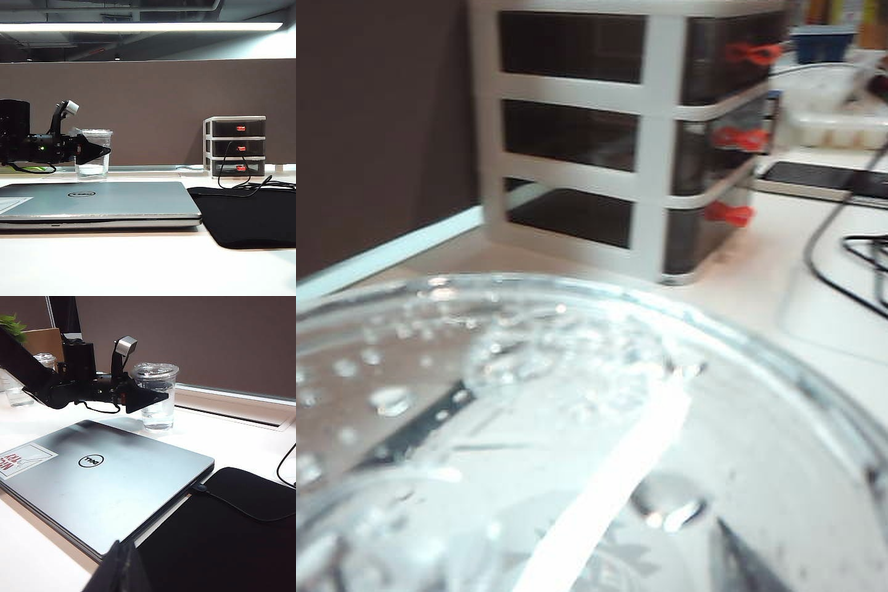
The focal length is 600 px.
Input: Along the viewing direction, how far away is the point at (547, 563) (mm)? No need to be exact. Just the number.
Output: 193
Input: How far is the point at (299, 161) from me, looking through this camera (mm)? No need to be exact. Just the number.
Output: 302
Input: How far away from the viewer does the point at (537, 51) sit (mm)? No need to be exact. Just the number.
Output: 360
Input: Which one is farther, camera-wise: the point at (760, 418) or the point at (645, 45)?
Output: point at (645, 45)
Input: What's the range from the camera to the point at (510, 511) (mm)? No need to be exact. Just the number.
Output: 211
